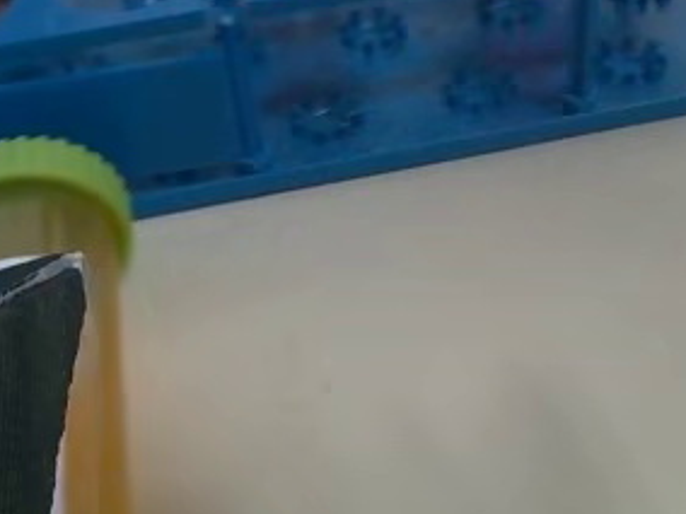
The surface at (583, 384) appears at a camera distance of 15.7 centimetres.
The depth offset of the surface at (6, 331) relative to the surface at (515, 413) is -7.3 centimetres.
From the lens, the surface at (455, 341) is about 16.6 centimetres away.
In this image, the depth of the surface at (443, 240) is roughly 18.5 centimetres.
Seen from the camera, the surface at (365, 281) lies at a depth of 17.9 centimetres.
